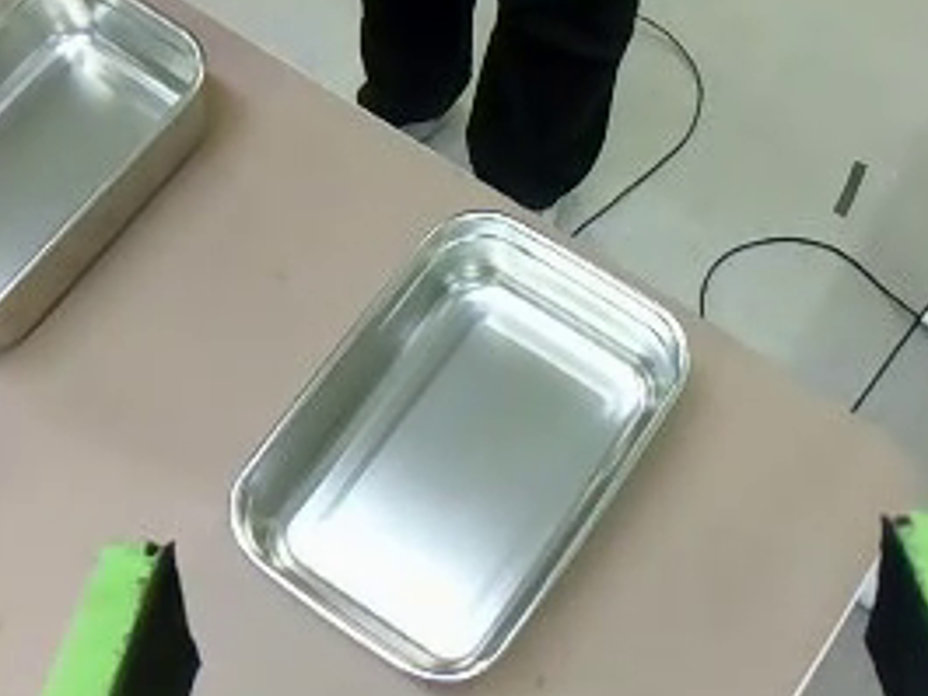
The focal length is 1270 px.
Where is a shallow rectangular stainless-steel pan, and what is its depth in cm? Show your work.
Pixel: (449, 456)
Edges: (330, 617), (593, 267)
Apparent size = sqrt((593 - 330)^2 + (617 - 267)^2) = 438 px
Real size: about 18.9 cm
Distance = focal length * real size / apparent size = 1270 * 18.9 / 438 = 54.8 cm
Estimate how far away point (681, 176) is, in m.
1.641
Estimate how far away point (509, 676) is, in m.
0.509
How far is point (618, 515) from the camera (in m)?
0.543
